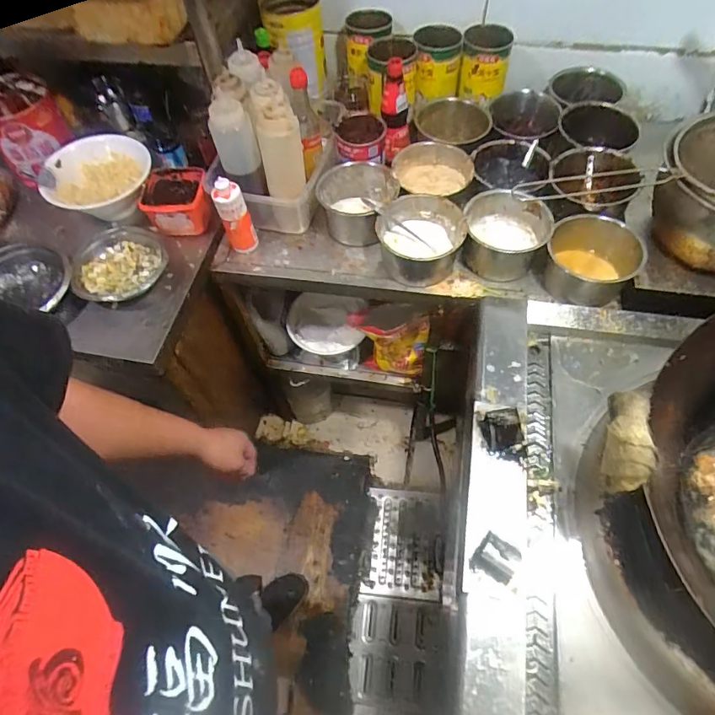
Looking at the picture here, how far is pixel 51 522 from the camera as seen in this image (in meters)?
0.27

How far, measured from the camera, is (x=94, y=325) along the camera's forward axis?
2.788ft

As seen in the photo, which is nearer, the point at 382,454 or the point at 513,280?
the point at 513,280

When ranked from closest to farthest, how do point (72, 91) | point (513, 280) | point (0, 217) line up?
point (513, 280)
point (0, 217)
point (72, 91)

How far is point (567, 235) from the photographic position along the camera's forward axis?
858mm

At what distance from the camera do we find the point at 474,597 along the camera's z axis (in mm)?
606

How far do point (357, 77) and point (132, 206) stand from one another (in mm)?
550

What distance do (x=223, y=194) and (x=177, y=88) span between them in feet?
1.26

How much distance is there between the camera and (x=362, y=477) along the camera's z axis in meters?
1.51

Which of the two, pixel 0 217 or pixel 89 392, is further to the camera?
pixel 0 217

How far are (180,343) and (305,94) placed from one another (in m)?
0.52

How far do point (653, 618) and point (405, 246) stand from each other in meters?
0.66

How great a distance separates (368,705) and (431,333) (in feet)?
3.21

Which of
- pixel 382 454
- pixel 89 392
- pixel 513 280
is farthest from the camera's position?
pixel 382 454

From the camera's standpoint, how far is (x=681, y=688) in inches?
21.65

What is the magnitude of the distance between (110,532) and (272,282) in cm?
69.2

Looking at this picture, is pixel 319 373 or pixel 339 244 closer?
pixel 339 244

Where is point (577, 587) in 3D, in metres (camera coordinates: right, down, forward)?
(0.309, 0.324, 0.666)

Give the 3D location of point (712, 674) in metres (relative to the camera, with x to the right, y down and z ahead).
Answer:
(0.399, 0.357, 0.531)

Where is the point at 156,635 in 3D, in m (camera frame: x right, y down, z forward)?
(-0.129, 0.178, 0.303)

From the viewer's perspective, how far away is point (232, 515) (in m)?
1.44

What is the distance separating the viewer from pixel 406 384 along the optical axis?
3.999ft

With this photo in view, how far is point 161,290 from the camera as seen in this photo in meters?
0.89
